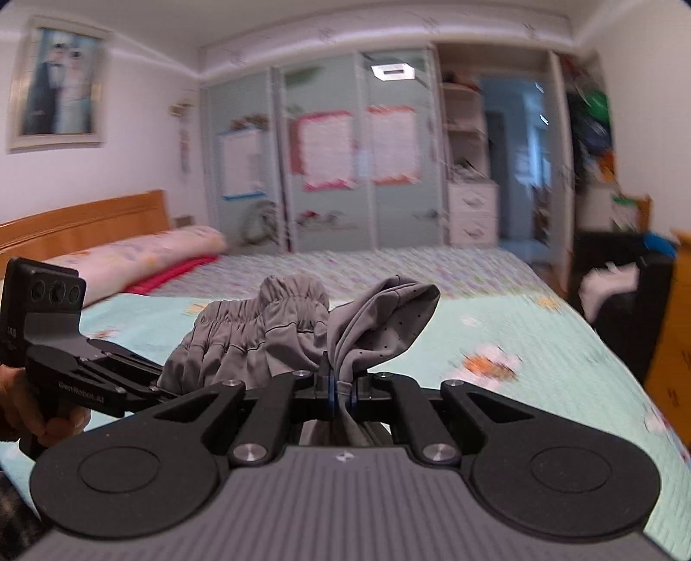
1. What depth does the camera see the mirrored wardrobe at [328, 160] at? Don't use digits.
two hundred fifty-one centimetres
2. What depth does the camera see the pillow at [143, 255] at? Don't use digits.
one hundred forty centimetres
3. What depth does the camera see point [413, 137] at? Don't use digits.
two hundred thirty-five centimetres
4. What depth does the camera see point [617, 373] at? Don't use digits.
forty-eight centimetres
5. What depth does the camera see point [508, 126] at? Don't use digits.
two hundred seventy centimetres
6. What depth does the camera see point [366, 158] at? Don't use digits.
two hundred forty-six centimetres
7. Estimate the camera's range to point [516, 131]. Don't use digits.
two hundred seventy centimetres
